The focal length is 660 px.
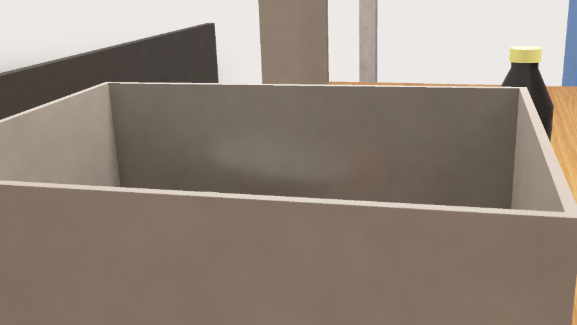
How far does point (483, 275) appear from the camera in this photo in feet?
1.00

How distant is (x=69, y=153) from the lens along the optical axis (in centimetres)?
59.5

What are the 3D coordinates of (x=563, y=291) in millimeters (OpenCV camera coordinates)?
(124, 58, 298)

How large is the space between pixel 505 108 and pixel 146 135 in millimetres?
343

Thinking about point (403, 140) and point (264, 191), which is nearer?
point (403, 140)

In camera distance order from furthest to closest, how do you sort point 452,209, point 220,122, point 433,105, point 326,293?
point 220,122, point 433,105, point 326,293, point 452,209

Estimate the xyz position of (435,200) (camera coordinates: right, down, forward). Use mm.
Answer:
(135, 35, 606)

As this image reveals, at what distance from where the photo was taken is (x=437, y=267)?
310 millimetres

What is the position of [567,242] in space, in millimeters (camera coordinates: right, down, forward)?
(123, 35, 291)

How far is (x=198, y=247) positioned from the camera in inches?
13.37

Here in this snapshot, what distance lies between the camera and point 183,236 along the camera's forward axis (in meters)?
0.34

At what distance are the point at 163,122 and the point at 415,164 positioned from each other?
24.8 cm

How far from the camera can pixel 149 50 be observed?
132.8 centimetres

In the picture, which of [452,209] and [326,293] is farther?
[326,293]

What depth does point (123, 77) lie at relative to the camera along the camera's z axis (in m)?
1.25

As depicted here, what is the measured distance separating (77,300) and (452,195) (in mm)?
356

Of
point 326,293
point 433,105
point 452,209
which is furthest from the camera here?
point 433,105

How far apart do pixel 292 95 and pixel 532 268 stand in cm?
34.8

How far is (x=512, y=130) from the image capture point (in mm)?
570

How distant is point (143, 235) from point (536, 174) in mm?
241

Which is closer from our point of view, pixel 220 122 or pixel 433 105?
pixel 433 105

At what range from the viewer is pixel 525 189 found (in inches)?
18.66

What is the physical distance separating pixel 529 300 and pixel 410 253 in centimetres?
5.8
